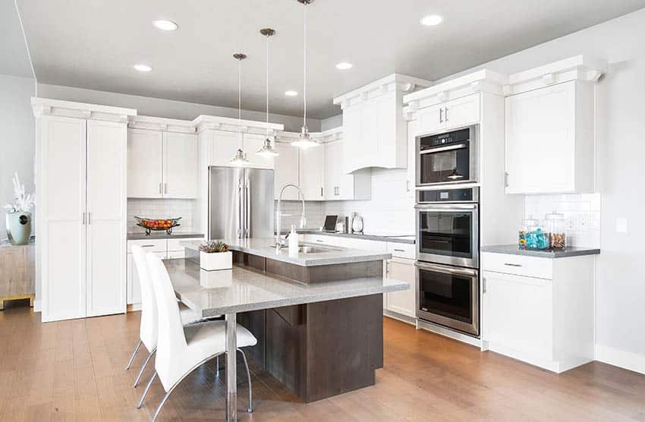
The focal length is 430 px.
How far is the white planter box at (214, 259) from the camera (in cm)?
342.0
